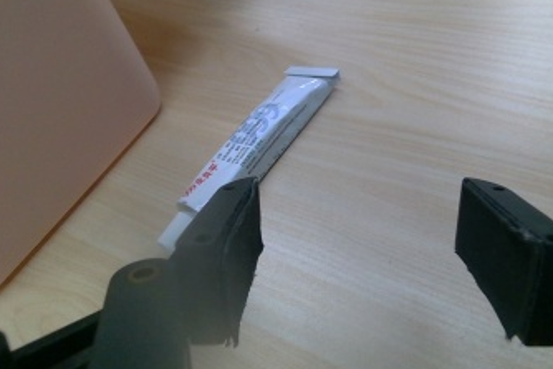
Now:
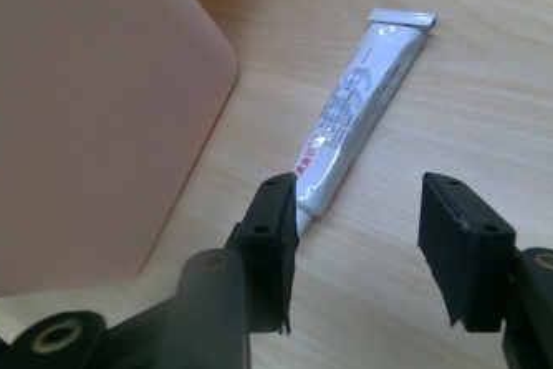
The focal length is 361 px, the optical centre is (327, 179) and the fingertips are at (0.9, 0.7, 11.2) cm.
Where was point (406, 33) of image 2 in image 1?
[314, 83]
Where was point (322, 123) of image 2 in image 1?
[228, 143]
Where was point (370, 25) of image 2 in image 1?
[285, 77]
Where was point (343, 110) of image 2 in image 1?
[250, 133]
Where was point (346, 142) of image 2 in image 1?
[249, 158]
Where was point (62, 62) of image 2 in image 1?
out of view
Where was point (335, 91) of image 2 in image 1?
[245, 120]
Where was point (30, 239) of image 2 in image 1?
out of view
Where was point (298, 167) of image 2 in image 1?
[198, 179]
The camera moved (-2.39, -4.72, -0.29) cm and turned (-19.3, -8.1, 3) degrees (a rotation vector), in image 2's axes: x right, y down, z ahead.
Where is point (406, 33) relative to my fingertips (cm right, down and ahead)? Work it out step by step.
Same point in image 1: (314, 83)
Lens distortion: small
Corrected for the turn = (314, 83) rotated by (19.3, 8.1, -3) degrees = (358, -68)
Disparity in y = -68 - 33 = -101 px
Pixels from centre = -68 - 179 = -247 px
Depth = (focal length * move down - pixels from centre * move ahead) / disparity = (361 * (-4.72) - (-247) * (-0.29)) / (-101) = (-1703.92 - 71.63) / (-101) = -1775.55 / (-101) = 17.6 cm
Right of the camera = (x - centre x) * depth / focal length = (406 - 327) * 17.6 / 361 = 3.9 cm
Down from the camera = (y - centre y) * depth / focal length = (33 - 179) * 17.6 / 361 = -7.1 cm
From the fingertips = (right, down, depth) - fingertips = (3.9, -7.1, 17.6) - (0.9, 0.7, 11.2) = (3.0, -7.8, 6.4) cm
Between the fingers? no
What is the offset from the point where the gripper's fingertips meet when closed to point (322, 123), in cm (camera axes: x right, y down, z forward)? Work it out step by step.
Same point in image 1: (228, 143)
Lens distortion: small
Corrected for the turn = (228, 143) rotated by (19.3, 8.1, -3) degrees = (270, 18)
Disparity in y = 18 - 123 = -105 px
Pixels from centre = 18 - 179 = -161 px
Depth = (focal length * move down - pixels from centre * move ahead) / disparity = (361 * (-4.72) - (-161) * (-0.29)) / (-105) = (-1703.92 - 46.69) / (-105) = -1750.61 / (-105) = 16.7 cm
Right of the camera = (x - centre x) * depth / focal length = (322 - 327) * 16.7 / 361 = -0.2 cm
Down from the camera = (y - centre y) * depth / focal length = (123 - 179) * 16.7 / 361 = -2.6 cm
From the fingertips = (right, down, depth) - fingertips = (-0.2, -2.6, 16.7) - (0.9, 0.7, 11.2) = (-1.1, -3.3, 5.5) cm
Between the fingers? no
